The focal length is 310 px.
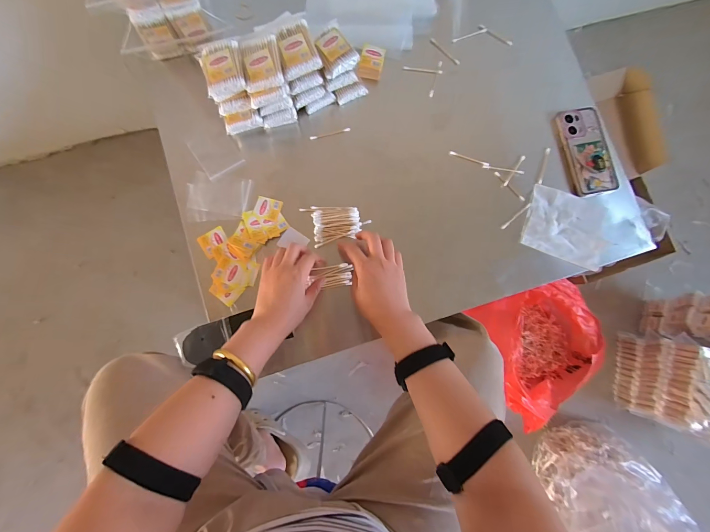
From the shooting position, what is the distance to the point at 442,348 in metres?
0.39

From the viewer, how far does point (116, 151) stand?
0.94m

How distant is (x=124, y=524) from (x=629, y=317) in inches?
52.02

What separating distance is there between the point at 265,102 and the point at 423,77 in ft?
0.96

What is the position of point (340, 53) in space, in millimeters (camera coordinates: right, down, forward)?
(-23, -341, 499)

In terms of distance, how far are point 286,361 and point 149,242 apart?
741 mm

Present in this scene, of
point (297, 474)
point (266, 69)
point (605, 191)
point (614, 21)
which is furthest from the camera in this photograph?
point (614, 21)

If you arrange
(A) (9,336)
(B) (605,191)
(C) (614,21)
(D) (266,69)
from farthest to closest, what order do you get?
1. (C) (614,21)
2. (A) (9,336)
3. (B) (605,191)
4. (D) (266,69)

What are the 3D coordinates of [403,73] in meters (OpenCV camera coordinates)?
(0.088, -0.352, 0.569)

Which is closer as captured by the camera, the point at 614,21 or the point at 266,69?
the point at 266,69

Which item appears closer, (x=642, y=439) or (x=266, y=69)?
(x=266, y=69)

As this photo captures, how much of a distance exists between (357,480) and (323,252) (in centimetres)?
35.4

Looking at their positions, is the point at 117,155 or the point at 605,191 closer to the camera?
the point at 605,191

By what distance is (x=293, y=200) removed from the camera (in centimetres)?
53.4

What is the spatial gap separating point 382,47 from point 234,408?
2.015 feet

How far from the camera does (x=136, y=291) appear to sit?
961 millimetres

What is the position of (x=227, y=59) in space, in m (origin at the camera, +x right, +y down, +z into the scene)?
(-0.183, -0.299, 0.451)

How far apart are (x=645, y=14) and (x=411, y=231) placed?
132.5cm

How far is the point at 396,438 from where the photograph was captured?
1.474 ft

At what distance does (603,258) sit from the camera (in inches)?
21.31

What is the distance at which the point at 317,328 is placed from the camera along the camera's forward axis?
0.52 m

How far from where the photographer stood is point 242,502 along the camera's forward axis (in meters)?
0.41

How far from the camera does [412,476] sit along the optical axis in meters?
0.42
